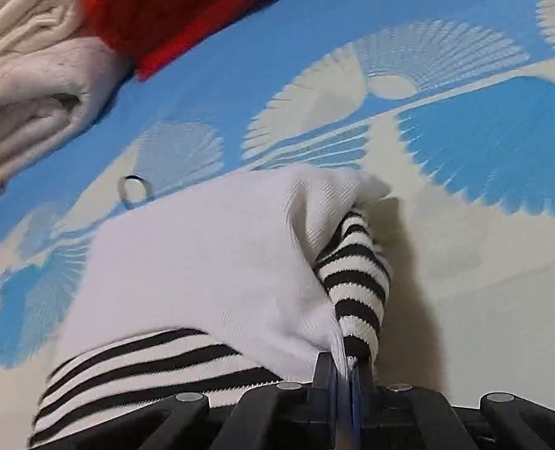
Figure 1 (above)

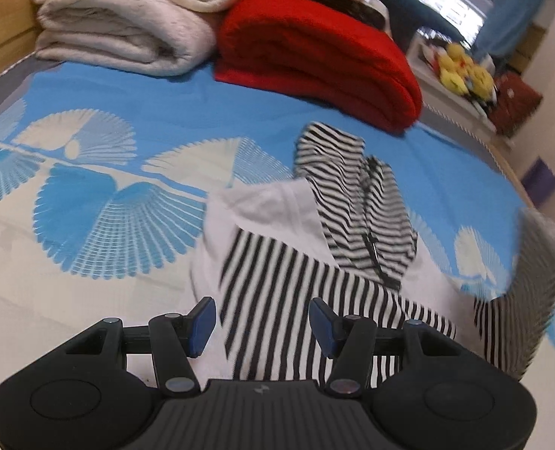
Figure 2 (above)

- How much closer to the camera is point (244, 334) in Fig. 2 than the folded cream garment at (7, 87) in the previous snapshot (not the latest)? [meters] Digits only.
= 0.498
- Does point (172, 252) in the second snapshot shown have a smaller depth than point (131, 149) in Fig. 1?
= Yes
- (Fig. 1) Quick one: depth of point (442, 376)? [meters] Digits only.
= 0.211
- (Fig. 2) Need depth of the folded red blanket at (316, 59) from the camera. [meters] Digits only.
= 0.577
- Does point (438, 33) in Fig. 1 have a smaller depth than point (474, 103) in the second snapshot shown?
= Yes
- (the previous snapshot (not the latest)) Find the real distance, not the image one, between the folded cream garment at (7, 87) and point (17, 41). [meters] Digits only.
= 0.099
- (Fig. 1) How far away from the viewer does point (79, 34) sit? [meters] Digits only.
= 0.796
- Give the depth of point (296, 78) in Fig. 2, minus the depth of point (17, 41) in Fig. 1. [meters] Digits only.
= -0.145
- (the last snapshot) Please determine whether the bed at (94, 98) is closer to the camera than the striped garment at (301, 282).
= No
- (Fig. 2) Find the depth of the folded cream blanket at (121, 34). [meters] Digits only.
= 0.491
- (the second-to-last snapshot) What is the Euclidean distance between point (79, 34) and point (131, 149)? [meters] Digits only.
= 0.383
